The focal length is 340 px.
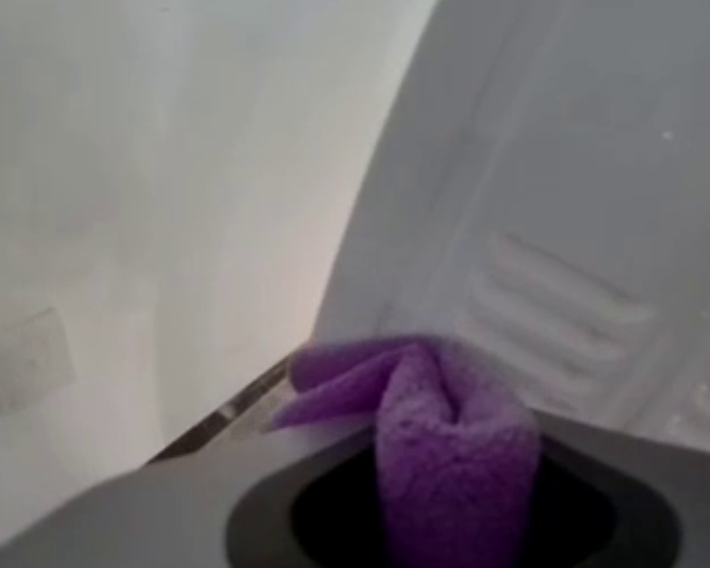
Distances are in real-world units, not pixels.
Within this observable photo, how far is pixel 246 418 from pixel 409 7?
842mm

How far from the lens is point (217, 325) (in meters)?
0.524

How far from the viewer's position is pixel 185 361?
49.7 centimetres

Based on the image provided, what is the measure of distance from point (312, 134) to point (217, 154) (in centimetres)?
15.9

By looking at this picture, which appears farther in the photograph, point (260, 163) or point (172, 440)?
point (172, 440)

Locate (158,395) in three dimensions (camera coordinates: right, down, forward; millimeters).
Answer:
(-279, 159, 473)

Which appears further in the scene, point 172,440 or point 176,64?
point 172,440

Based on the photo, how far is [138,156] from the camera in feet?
0.946

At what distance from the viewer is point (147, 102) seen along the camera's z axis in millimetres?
263

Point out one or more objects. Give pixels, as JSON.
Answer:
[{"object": "purple cloth", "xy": [449, 472]}]

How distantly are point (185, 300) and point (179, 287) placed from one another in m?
0.028

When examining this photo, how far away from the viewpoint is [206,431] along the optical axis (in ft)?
2.061

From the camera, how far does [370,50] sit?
1.500 feet

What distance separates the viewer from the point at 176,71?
26.5cm

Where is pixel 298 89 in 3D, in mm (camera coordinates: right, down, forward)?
(-81, -242, 398)

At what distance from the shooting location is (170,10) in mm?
222

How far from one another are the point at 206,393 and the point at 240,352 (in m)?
0.089
